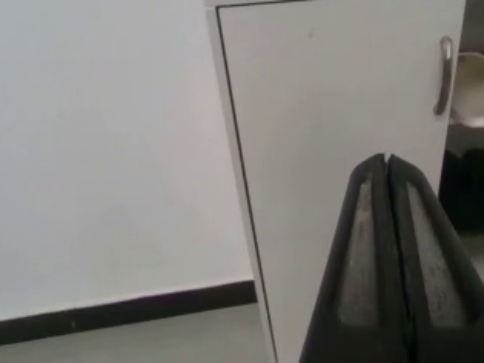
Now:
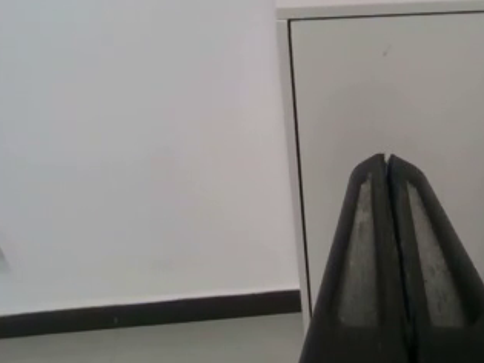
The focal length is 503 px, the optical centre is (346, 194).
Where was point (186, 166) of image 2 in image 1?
[134, 163]
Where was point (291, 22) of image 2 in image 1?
[219, 9]
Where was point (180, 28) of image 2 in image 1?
[118, 26]
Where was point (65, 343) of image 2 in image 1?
[22, 352]
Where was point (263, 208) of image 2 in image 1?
[214, 200]
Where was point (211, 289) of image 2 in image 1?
[168, 286]
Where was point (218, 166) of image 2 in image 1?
[167, 162]
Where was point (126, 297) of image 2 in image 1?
[83, 300]
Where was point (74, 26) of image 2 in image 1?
[9, 29]
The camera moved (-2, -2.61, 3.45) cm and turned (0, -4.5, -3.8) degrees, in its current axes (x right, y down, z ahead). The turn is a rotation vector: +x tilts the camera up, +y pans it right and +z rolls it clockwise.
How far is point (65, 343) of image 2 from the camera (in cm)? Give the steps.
Match in image 1: (22, 352)
Lens distortion: too large to triangulate
Depth ≈ 95.9 cm
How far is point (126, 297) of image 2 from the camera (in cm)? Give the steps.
Match in image 1: (83, 300)
Lens distortion: small
Corrected for the turn = (83, 300) rotated by (0, 4.5, 3.8) degrees = (125, 280)
Disparity in y = 280 − 297 = -17 px
Pixels from centre = 280 − 194 = 86 px
Depth = (focal length × move down − pixels from centre × move ahead) / disparity = (503 × (-2.61) − 86 × 3.45) / (-17) = (-1312.83 − 296.7) / (-17) = -1609.53 / (-17) = 94.7 cm
